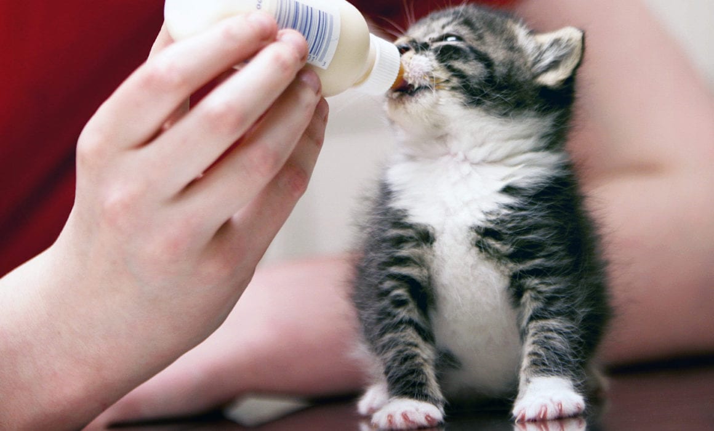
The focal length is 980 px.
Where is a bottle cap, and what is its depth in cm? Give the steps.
Location: (381, 67)
Opposite edges: (374, 94), (388, 41)
Size in pixels = sqrt((388 - 374)^2 + (94 - 41)^2) = 55 px
True size ≈ 2.2 cm
Distance = focal length * true size / size in pixels = 980 * 2.2 / 55 = 39.2 cm
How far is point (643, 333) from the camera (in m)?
0.54
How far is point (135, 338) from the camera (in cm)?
38.4
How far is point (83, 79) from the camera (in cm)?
53.1
